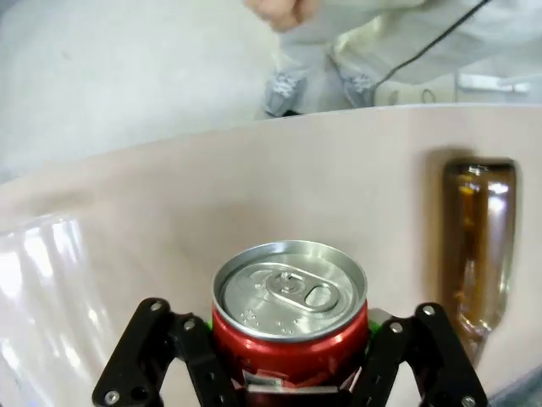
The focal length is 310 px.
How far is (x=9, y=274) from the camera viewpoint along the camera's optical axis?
0.18 meters

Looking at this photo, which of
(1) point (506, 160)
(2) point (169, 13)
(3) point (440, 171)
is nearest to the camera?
(1) point (506, 160)

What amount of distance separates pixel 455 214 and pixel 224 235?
0.462 ft

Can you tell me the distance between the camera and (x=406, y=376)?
21.8cm

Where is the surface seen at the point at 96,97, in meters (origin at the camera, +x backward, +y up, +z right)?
(-0.988, 0.418, -0.663)

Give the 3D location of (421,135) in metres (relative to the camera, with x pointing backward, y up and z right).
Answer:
(-0.180, 0.047, 0.098)

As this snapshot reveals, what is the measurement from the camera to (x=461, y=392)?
0.219ft

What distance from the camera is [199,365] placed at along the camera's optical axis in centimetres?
8.6

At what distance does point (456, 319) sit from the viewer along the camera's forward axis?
0.17m

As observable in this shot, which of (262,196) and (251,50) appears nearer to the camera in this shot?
(262,196)

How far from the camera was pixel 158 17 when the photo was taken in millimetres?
957

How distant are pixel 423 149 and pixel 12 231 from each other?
30.1 centimetres

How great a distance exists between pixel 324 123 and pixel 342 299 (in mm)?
110

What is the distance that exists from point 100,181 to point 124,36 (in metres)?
1.11

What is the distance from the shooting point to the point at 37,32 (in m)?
0.91

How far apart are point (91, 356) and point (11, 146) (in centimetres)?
133.1

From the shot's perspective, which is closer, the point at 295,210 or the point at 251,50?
the point at 295,210

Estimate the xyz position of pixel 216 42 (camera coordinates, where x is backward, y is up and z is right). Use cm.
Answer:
(-99.2, 59.7, -19.9)

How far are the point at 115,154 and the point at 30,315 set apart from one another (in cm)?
15.8

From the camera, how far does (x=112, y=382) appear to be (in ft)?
0.24

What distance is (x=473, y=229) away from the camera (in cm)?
15.2

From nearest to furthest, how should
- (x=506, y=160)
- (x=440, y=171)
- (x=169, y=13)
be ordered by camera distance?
(x=506, y=160) < (x=440, y=171) < (x=169, y=13)
